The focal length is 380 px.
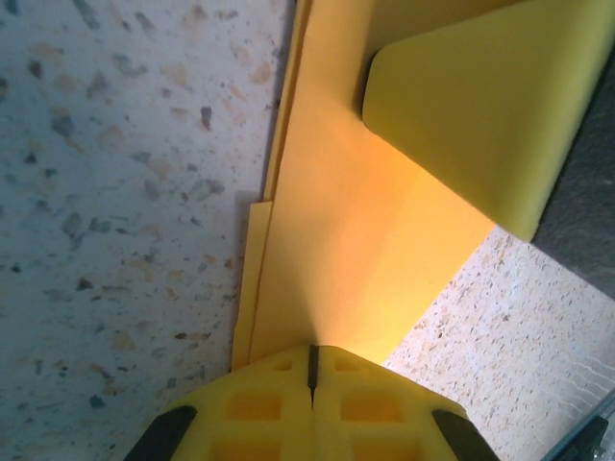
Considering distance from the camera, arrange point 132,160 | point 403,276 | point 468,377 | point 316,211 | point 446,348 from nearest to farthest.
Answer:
point 132,160
point 316,211
point 403,276
point 446,348
point 468,377

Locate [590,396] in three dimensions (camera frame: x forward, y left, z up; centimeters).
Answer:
(32.8, -25.1, -14.7)

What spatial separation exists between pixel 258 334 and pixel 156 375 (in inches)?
0.86

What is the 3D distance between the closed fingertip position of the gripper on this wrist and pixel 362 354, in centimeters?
2.1

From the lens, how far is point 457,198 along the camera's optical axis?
11.1 cm

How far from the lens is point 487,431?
196mm

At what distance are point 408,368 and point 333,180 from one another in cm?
7.8

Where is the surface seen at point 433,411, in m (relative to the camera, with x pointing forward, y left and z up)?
(0.061, -0.021, -0.030)

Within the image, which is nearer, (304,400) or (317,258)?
(304,400)

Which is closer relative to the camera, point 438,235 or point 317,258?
point 317,258

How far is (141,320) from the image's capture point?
6.5 centimetres

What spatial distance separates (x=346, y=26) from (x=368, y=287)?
62 mm

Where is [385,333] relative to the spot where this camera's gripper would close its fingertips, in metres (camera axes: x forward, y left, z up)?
(0.018, -0.022, 0.003)

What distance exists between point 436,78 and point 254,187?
3.7 centimetres

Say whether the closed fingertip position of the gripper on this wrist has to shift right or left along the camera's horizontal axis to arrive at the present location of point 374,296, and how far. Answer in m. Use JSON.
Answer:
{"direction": "right", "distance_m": 0.017}

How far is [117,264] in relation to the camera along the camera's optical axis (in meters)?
0.060

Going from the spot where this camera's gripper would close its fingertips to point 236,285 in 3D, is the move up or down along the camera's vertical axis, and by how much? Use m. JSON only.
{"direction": "up", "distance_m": 0.023}

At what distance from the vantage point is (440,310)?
12.6cm

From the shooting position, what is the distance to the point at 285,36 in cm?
6.5

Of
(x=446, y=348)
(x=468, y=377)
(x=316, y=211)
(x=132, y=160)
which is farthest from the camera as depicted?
(x=468, y=377)

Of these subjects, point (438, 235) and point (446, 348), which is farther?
point (446, 348)

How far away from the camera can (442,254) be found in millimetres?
116

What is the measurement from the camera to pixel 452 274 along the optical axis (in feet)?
0.403

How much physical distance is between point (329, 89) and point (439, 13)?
0.033 meters

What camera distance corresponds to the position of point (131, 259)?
0.201 feet

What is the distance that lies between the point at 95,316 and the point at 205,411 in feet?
0.078

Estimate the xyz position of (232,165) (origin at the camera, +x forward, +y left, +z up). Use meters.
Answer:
(0.066, 0.013, 0.011)
